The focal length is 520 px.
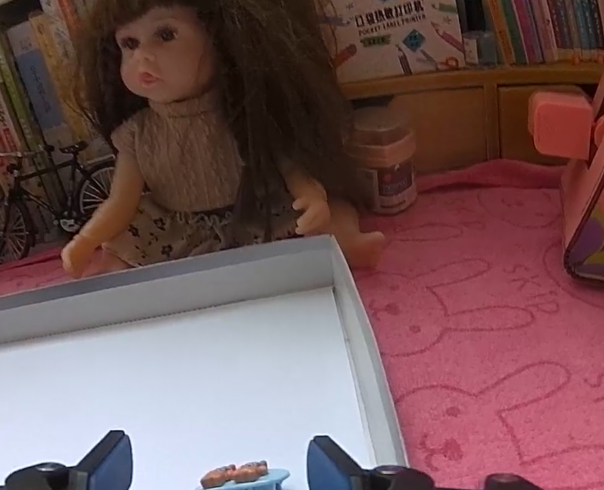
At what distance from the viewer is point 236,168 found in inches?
13.77

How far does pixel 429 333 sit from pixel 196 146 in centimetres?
19.4

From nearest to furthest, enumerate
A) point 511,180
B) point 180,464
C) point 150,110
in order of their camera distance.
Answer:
1. point 180,464
2. point 150,110
3. point 511,180

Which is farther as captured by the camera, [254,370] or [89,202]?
[89,202]

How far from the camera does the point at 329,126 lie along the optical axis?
0.334 meters

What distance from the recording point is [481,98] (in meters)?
0.416

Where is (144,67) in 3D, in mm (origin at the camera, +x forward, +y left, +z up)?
(306, 94, 114)

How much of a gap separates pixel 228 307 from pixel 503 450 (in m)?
0.180

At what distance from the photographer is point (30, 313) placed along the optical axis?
0.308m

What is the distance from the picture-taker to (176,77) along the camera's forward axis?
1.029 ft

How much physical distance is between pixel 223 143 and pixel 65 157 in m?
0.191

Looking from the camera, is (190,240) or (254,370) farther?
(190,240)

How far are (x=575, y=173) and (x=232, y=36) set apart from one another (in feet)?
0.768

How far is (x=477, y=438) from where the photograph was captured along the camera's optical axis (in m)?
0.205

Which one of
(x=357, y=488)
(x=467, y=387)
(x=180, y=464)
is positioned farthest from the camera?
(x=467, y=387)

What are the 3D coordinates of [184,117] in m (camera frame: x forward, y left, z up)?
(0.340, 0.076, 0.087)

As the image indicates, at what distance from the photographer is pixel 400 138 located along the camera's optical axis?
383 millimetres

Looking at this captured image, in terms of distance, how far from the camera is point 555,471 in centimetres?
18.2

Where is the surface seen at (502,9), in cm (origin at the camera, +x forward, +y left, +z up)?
(40.0, -17.7, 20.7)

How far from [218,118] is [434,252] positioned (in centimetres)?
16.7

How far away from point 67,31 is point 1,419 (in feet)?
1.086

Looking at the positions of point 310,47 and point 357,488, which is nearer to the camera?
point 357,488

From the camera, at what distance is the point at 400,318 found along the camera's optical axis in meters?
0.286
